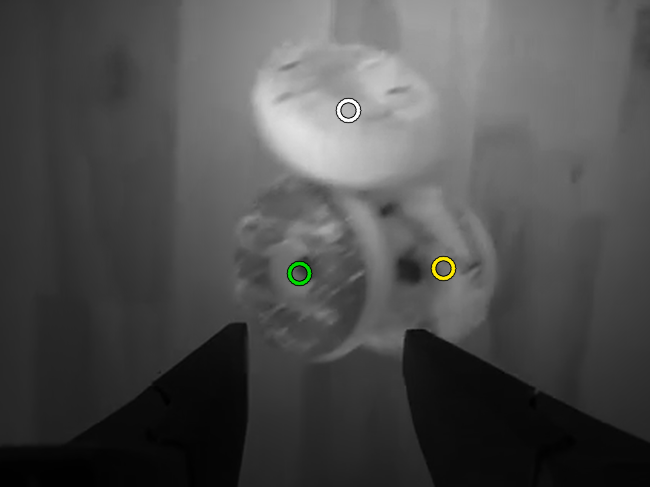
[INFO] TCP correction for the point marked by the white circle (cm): right by 0.5 / up by 4.8
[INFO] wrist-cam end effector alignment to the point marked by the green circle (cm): left by 0.7 / up by 0.7
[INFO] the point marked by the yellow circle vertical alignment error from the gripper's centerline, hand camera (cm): up by 0.5
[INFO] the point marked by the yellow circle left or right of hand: right
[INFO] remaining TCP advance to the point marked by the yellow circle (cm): 3.7
